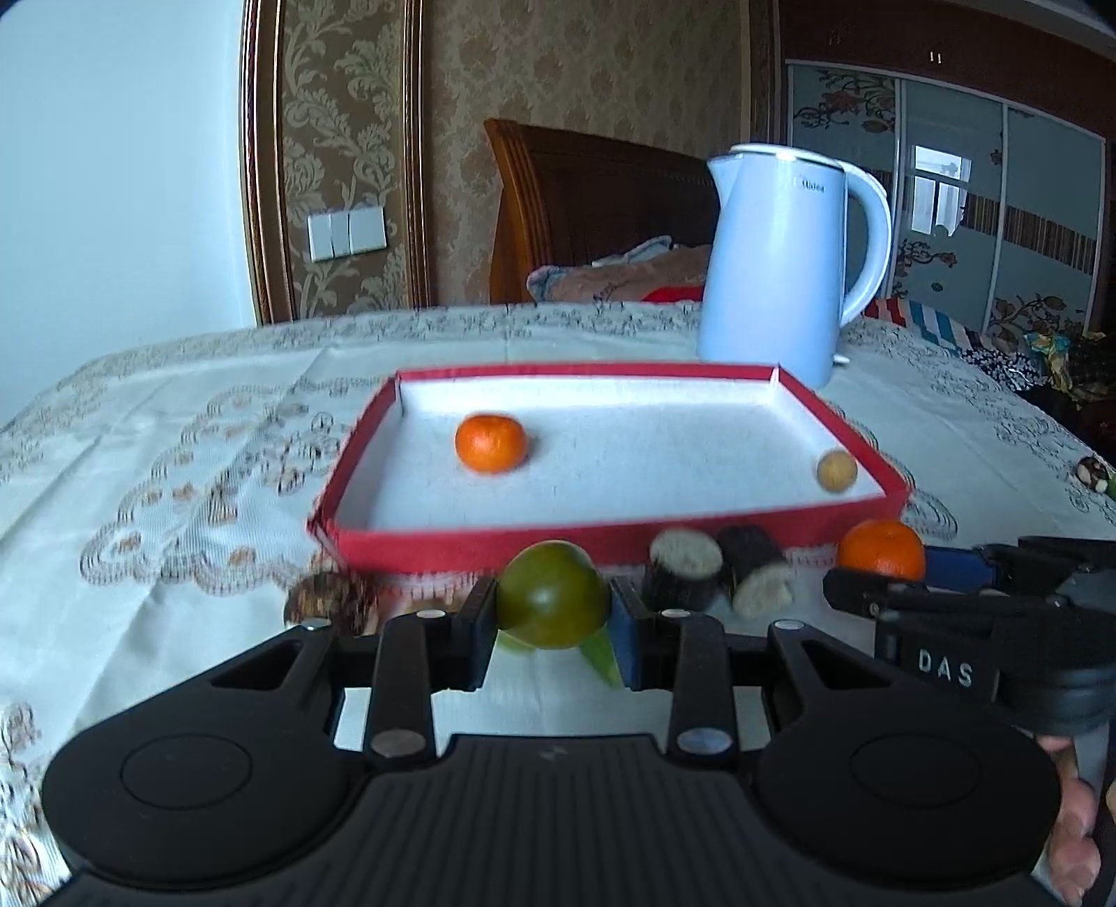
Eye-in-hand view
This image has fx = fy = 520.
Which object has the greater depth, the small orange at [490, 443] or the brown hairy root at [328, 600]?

The small orange.

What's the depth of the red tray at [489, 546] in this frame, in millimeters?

Roughly 231 mm.

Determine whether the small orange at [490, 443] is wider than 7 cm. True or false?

False.

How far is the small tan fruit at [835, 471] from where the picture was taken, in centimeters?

Roughly 29.4 cm.

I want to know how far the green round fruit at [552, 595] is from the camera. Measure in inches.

Roughly 5.4 in.

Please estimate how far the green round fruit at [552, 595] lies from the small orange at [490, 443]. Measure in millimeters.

Roughly 179 mm.

